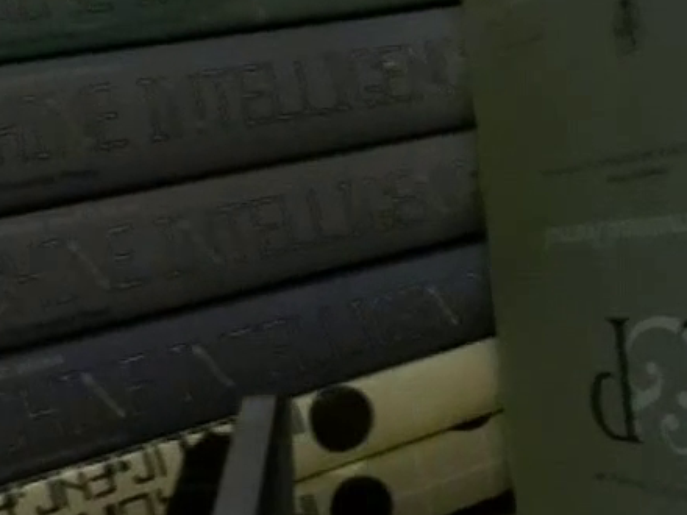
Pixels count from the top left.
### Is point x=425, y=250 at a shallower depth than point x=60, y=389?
no

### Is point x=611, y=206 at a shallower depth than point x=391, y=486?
yes

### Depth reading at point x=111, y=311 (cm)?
33.4

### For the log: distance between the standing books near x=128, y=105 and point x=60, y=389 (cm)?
9.0

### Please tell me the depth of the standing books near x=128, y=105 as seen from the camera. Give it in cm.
33.3

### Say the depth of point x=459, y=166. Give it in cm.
37.6

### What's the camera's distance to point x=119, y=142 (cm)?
33.3

